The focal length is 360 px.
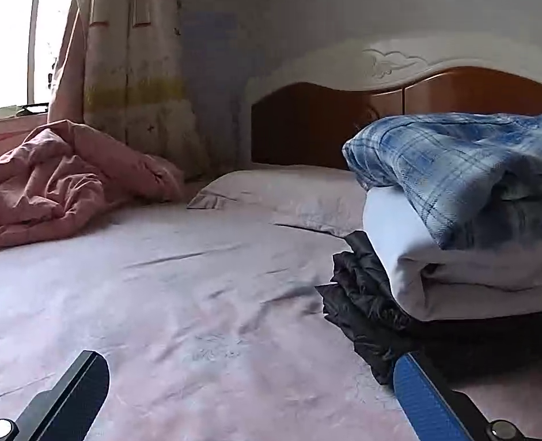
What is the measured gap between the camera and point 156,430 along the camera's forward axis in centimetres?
20.2

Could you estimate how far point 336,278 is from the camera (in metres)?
0.38

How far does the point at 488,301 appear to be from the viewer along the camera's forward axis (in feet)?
0.77

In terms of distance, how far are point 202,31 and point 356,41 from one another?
0.78 metres

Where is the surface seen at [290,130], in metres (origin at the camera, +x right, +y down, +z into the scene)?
(0.078, -0.360, 1.389)

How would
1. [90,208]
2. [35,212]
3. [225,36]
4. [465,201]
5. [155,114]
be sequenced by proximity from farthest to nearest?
[225,36], [155,114], [90,208], [35,212], [465,201]

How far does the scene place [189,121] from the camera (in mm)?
1318

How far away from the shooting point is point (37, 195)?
0.72m

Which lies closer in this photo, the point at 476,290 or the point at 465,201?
the point at 465,201

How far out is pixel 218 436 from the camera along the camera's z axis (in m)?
0.20

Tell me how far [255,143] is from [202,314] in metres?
1.28

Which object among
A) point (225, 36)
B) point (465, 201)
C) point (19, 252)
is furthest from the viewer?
point (225, 36)

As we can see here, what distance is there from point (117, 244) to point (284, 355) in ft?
1.58

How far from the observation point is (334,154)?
3.947ft

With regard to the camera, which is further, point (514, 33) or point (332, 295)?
point (514, 33)

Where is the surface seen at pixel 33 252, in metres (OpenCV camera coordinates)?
(-0.485, 0.055, 0.608)

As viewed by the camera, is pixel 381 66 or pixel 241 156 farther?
pixel 241 156

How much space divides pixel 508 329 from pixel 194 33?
65.53 inches

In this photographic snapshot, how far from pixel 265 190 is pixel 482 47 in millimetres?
711

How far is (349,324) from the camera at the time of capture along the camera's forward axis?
0.28 meters

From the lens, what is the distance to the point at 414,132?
0.862 feet

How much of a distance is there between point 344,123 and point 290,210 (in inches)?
20.19

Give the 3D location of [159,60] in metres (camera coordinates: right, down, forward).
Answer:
(-0.414, -0.620, 1.217)
